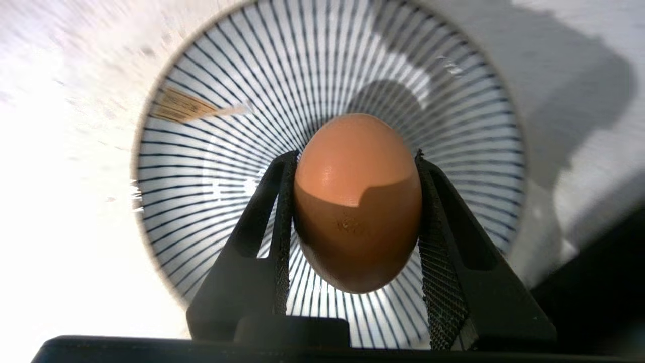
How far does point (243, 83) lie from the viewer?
5.89 inches

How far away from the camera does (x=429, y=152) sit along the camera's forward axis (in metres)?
0.163

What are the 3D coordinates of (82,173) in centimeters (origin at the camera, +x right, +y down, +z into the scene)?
(-13.0, -0.6, 17.4)

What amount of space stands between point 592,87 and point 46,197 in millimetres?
299

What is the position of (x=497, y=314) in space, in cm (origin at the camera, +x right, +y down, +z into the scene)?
(3.9, 3.0, 7.3)

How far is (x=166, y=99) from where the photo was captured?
14.3cm

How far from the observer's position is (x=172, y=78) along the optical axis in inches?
5.52

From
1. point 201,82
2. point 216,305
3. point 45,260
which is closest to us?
point 216,305

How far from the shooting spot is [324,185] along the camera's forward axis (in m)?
0.101

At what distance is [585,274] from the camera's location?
0.191 m

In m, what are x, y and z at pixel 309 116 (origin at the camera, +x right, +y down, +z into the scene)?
(-0.007, -0.033, 0.162)

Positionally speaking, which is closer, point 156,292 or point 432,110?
point 432,110

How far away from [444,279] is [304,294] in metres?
0.107

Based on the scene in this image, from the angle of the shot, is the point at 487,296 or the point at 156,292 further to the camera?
the point at 156,292

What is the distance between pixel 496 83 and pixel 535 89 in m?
0.047

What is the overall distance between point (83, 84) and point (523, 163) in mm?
218

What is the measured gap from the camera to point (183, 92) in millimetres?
146

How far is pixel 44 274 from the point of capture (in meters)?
0.187

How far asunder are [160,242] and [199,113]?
6.4 centimetres

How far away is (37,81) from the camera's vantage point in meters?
0.163

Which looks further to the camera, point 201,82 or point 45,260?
point 45,260

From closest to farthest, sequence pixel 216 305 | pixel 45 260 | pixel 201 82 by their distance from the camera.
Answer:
pixel 216 305 → pixel 201 82 → pixel 45 260

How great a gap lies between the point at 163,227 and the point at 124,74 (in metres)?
0.080
